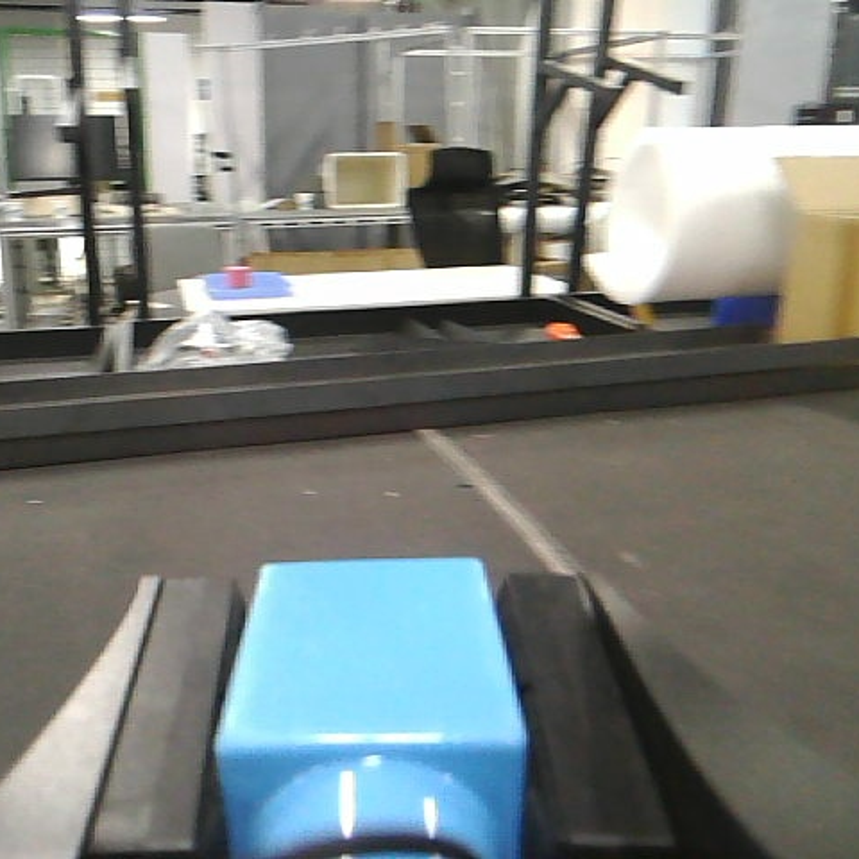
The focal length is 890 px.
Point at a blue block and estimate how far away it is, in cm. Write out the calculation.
Pixel: (373, 716)
Endpoints: (224, 708), (519, 708)
Size in pixels = 519 - 224 = 295 px
Actual size: about 2.9 cm
Distance from the camera = focal length * actual size / size in pixels = 890 * 2.9 / 295 = 8.7 cm
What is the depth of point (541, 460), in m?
1.088
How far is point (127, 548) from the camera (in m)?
0.874
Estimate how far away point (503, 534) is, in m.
0.891
